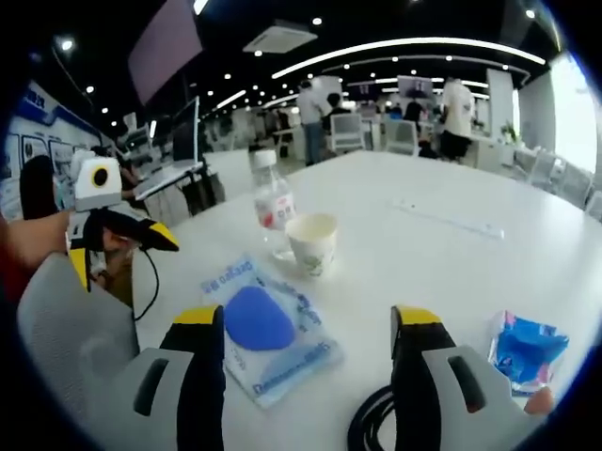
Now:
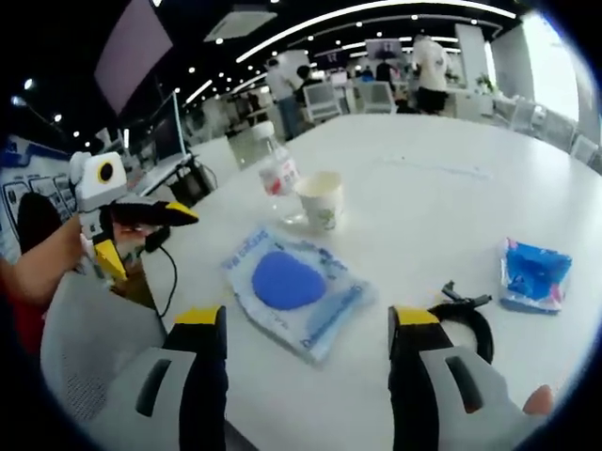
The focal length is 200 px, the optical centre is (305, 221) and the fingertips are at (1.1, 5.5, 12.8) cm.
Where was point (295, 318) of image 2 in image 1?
[254, 362]
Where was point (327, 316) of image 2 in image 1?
[286, 367]
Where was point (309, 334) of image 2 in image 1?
[262, 381]
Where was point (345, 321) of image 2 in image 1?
[304, 378]
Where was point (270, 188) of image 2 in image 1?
[263, 220]
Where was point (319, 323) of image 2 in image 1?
[275, 373]
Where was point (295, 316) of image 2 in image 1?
[255, 359]
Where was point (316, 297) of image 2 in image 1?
[283, 345]
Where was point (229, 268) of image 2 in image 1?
[207, 291]
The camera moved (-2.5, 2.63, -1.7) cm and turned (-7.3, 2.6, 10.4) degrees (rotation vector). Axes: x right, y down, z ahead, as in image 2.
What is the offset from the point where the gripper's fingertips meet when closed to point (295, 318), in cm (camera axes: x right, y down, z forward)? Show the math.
Same point in image 1: (254, 362)
Lens distortion: too large to triangulate
Depth ≈ 20.2 cm
Right of the camera ≈ -1.0 cm
Down from the camera ≈ 10.8 cm
From the fingertips = (right, down, depth) - fingertips = (-1.0, 10.8, 20.2) - (1.1, 5.5, 12.8) = (-2.1, 5.3, 7.4) cm
Between the fingers? no
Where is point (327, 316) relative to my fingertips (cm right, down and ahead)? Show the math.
Same point in image 1: (286, 367)
Lens distortion: significant, but it mostly cancels in the depth
Without the rotation = (286, 367) rotated by (7.3, -2.6, -10.4) degrees = (301, 333)
Disparity in x = 301 - 327 = -26 px
Pixels from centre = 301 - 305 = -4 px
Depth = (focal length · move right - pixels from centre · move ahead) / disparity = (200 · (-2.5) - (-4) · (-1.7)) / (-26) = (-500 - 6.8) / (-26) = -506.8 / (-26) = 19.5 cm
Right of the camera ≈ 2.4 cm
Down from the camera ≈ 10.1 cm
From the fingertips = (right, down, depth) - fingertips = (2.4, 10.1, 19.5) - (1.1, 5.5, 12.8) = (1.3, 4.6, 6.7) cm
Between the fingers? no
